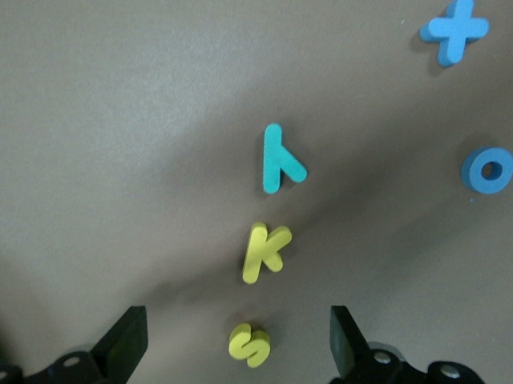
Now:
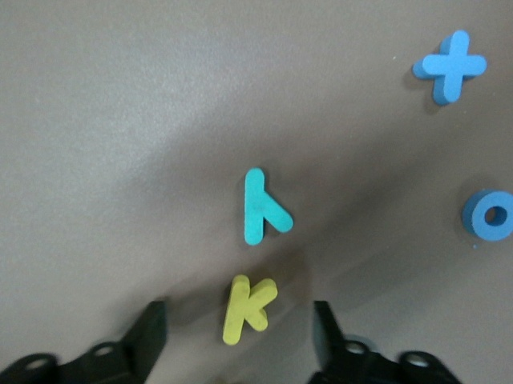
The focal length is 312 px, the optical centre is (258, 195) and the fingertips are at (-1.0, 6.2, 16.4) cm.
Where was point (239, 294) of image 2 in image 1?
[257, 237]
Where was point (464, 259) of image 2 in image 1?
[461, 212]
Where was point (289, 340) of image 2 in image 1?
[302, 281]
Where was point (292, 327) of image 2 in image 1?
[305, 270]
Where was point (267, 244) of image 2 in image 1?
[283, 193]
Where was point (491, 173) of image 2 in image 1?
[489, 131]
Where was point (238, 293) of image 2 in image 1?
[256, 237]
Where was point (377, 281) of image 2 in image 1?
[382, 230]
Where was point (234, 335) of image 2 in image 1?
[253, 275]
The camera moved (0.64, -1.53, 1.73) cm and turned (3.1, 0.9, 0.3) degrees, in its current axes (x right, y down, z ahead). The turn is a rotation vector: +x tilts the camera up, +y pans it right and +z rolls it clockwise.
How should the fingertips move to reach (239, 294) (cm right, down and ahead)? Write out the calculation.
Match in image 1: (257, 237)
Lens distortion: small
Without the rotation = (257, 237) rotated by (-3.1, -0.9, -0.3) degrees = (252, 254)
Disparity in y = 254 − 294 = -40 px
Pixels from centre = 254 − 195 = 59 px
Depth = (focal length × move down − pixels from centre × move ahead) / disparity = (312 × (-1.53) − 59 × 1.73) / (-40) = (-477.36 − 102.07) / (-40) = -579.43 / (-40) = 14.5 cm
Right of the camera = (x − centre x) × depth / focal length = (239 − 258) × 14.5 / 312 = -0.9 cm
Down from the camera = (y − centre y) × depth / focal length = (294 − 195) × 14.5 / 312 = 4.6 cm
From the fingertips = (right, down, depth) − fingertips = (-0.9, 4.6, 14.5) − (-1.0, 6.2, 16.4) = (0.1, -1.6, -1.9) cm
Would the fingertips close on that exact spot? maybe
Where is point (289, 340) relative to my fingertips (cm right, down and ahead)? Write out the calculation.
Match in image 1: (302, 281)
Lens distortion: small
Without the rotation = (302, 281) rotated by (-3.1, -0.9, -0.3) degrees = (298, 299)
Disparity in y = 299 − 340 = -41 px
Pixels from centre = 299 − 195 = 104 px
Depth = (focal length × move down − pixels from centre × move ahead) / disparity = (312 × (-1.53) − 104 × 1.73) / (-41) = (-477.36 − 179.92) / (-41) = -657.28 / (-41) = 16.0 cm
Right of the camera = (x − centre x) × depth / focal length = (289 − 258) × 16.0 / 312 = 1.6 cm
Down from the camera = (y − centre y) × depth / focal length = (340 − 195) × 16.0 / 312 = 7.4 cm
From the fingertips = (right, down, depth) − fingertips = (1.6, 7.4, 16.0) − (-1.0, 6.2, 16.4) = (2.6, 1.2, -0.4) cm
Would the fingertips close on that exact spot? maybe
